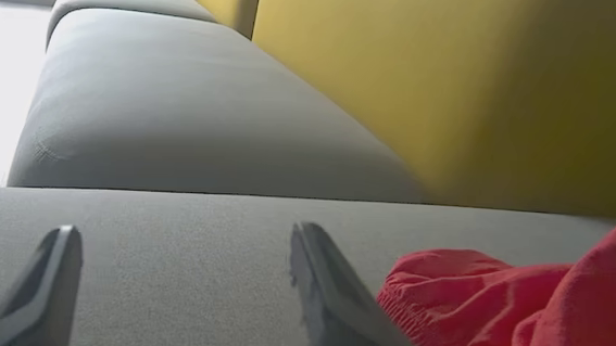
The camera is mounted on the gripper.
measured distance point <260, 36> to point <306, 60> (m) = 0.383
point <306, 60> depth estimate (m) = 1.283
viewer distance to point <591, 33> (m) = 0.742
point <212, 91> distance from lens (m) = 0.870
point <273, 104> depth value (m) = 0.878
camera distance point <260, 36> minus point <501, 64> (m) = 0.851
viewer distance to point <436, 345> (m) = 0.317
